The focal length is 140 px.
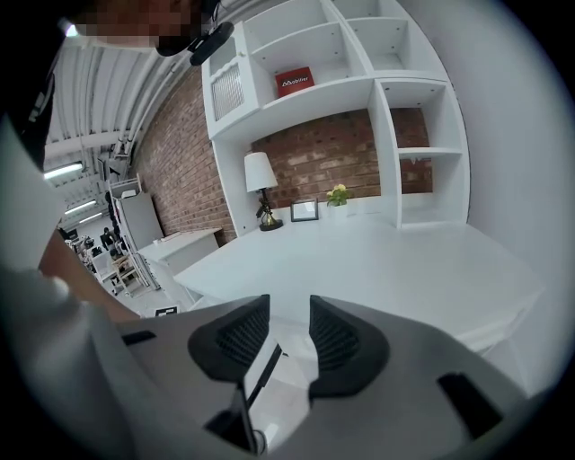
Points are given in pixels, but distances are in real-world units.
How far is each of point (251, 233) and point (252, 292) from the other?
465mm

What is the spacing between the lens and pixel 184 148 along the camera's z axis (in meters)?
1.025

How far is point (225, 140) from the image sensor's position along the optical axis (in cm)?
58.9

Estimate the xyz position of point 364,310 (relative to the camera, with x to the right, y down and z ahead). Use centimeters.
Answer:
(4.7, 5.2, 7.3)

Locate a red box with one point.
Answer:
[295, 81]

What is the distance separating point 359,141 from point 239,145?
0.655m

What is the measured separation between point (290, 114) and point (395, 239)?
62.5 cm

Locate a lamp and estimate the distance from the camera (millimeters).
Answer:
(258, 175), 594 millimeters

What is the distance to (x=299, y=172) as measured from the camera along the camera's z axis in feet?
2.453

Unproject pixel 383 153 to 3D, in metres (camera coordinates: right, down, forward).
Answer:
(0.355, -0.291, 0.422)

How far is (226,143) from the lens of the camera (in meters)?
0.601

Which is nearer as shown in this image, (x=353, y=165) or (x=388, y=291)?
(x=388, y=291)

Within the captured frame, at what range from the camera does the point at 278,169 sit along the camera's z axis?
2.578 feet

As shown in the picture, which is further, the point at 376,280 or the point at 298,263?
the point at 298,263

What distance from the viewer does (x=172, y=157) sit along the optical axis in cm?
114.0

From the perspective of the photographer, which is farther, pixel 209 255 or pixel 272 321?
pixel 209 255

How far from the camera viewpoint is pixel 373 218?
20.89 inches

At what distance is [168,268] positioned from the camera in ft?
2.447

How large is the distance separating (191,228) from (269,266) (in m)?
1.515
